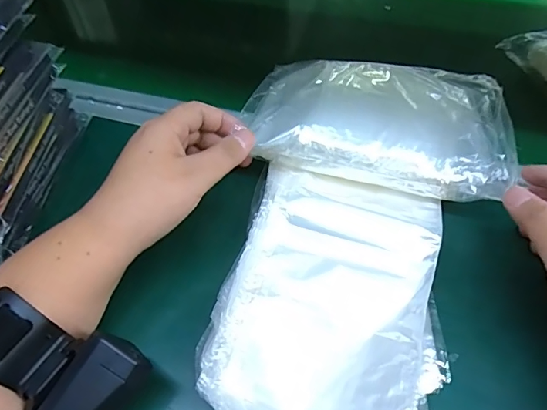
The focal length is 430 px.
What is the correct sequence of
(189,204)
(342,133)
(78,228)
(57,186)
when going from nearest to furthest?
(78,228) < (189,204) < (342,133) < (57,186)

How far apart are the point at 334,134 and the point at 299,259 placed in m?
0.092

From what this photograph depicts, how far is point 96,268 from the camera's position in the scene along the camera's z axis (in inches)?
9.44

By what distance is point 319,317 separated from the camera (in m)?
0.259

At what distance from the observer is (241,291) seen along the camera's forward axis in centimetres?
26.4

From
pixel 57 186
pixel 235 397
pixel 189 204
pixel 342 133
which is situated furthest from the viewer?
pixel 57 186

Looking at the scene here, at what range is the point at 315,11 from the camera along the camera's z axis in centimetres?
66.6

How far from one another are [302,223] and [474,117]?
0.153 meters

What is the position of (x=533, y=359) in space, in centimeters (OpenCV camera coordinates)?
(15.0, 8.9, 24.9)

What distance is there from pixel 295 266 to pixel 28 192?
0.206 meters

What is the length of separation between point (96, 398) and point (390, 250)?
19.1 cm

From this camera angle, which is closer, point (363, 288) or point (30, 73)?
point (363, 288)

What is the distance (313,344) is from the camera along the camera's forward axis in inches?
9.78

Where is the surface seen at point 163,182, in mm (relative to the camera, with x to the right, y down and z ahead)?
(-67, -14, 261)

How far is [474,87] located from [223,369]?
0.930ft

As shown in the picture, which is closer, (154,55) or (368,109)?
(368,109)

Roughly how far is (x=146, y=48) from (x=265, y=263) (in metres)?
0.691

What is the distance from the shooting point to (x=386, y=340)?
0.820 feet

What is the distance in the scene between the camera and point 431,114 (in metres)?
0.326

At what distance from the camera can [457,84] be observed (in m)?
0.347

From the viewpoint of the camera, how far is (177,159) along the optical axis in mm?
271

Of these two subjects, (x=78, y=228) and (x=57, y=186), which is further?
(x=57, y=186)

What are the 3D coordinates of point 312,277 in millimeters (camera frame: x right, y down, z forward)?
(25, 46, 275)
